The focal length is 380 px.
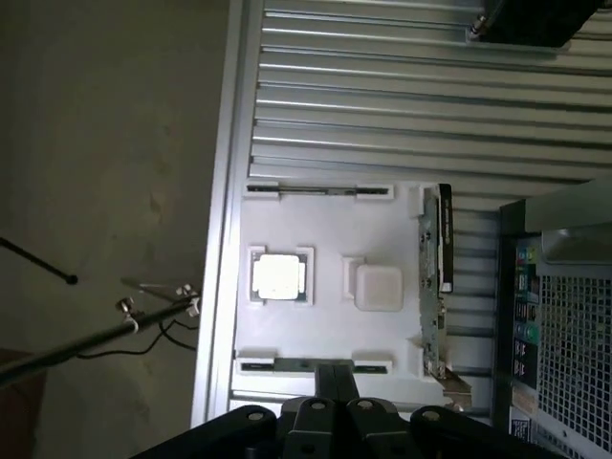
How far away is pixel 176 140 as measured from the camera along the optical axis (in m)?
1.290

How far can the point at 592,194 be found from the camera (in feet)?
0.820

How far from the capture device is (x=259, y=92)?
39.9 cm

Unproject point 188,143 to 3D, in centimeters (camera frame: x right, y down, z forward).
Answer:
(-39.8, -30.8, 128.5)

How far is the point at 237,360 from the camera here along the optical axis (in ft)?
1.144

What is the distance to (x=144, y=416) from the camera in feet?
3.979

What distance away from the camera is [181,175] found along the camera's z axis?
50.34 inches

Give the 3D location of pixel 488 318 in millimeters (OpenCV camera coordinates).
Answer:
(185, 86, 377)

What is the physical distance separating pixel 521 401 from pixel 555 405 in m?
0.047

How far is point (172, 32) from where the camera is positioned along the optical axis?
1330 mm

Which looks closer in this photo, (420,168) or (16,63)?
(420,168)

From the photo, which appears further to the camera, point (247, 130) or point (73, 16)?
point (73, 16)

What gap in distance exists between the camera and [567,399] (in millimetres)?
280

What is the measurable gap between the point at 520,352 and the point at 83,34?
1640mm

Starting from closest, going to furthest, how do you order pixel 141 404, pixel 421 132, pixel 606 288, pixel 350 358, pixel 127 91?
1. pixel 606 288
2. pixel 350 358
3. pixel 421 132
4. pixel 141 404
5. pixel 127 91

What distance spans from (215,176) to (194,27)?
1.193 m

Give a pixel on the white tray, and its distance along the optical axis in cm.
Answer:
[325,238], 37.7 cm

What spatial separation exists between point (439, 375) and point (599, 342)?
109 mm
